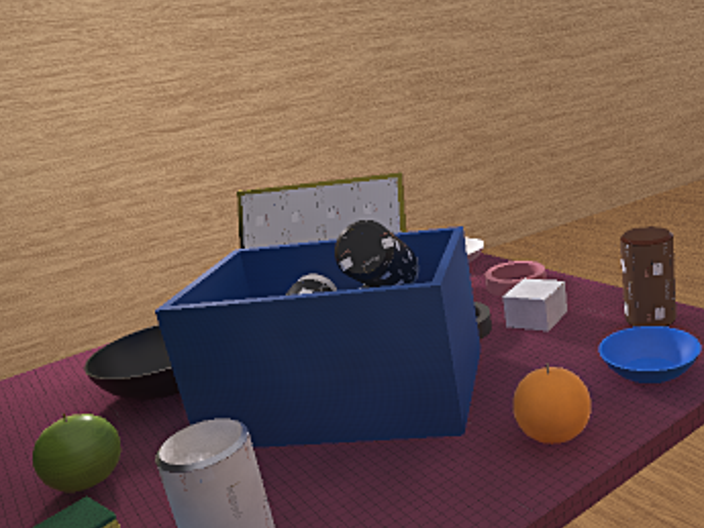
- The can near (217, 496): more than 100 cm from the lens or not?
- no
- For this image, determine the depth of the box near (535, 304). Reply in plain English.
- 90.7 cm from the camera.
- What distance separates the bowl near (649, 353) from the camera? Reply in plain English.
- Around 78.2 cm.
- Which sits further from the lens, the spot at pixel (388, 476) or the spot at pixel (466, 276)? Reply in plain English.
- The spot at pixel (466, 276).
